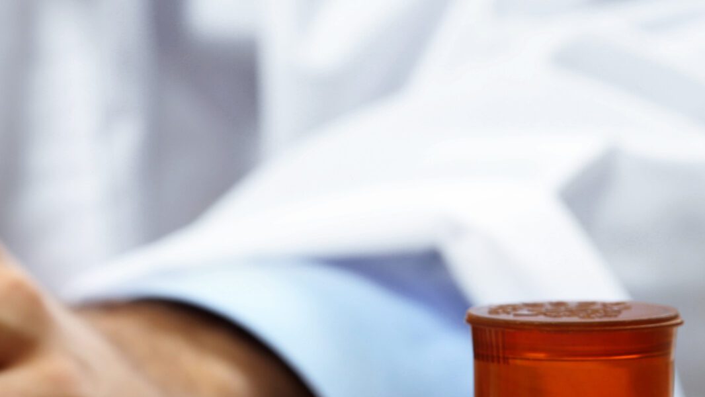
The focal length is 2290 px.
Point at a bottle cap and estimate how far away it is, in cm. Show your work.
Position in the image: (575, 315)
Edges: (466, 317), (680, 315)
Apparent size = √((680 - 466)² + (317 - 315)²) = 214 px
Physical size ≈ 4.3 cm
Distance = focal length · physical size / apparent size = 2290 · 4.3 / 214 = 46.0 cm
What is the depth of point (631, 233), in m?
0.696
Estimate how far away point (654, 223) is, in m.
0.695
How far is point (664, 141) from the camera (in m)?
0.703
